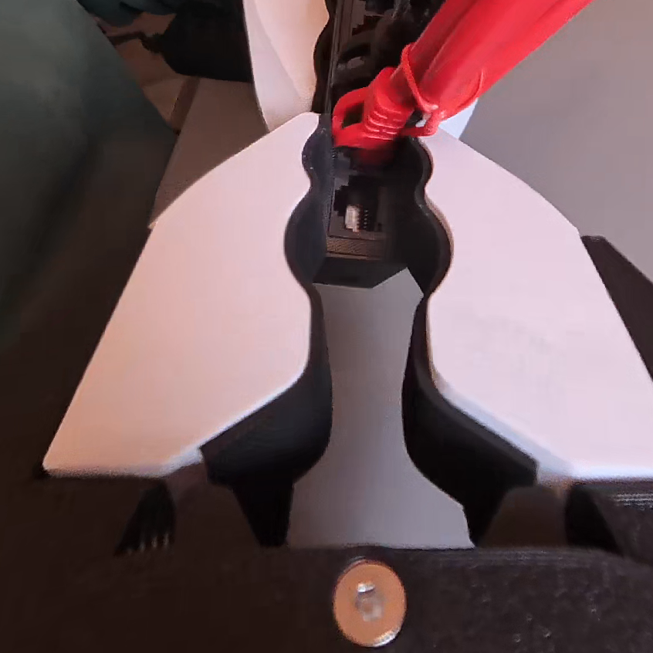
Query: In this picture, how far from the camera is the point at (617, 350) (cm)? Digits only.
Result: 7.7
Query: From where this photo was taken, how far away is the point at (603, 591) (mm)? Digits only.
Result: 56
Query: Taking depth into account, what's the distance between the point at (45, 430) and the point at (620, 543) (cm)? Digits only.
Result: 5.9
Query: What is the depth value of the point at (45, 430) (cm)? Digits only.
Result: 7.4
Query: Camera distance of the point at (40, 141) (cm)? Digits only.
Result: 27.9
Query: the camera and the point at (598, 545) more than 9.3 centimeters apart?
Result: no
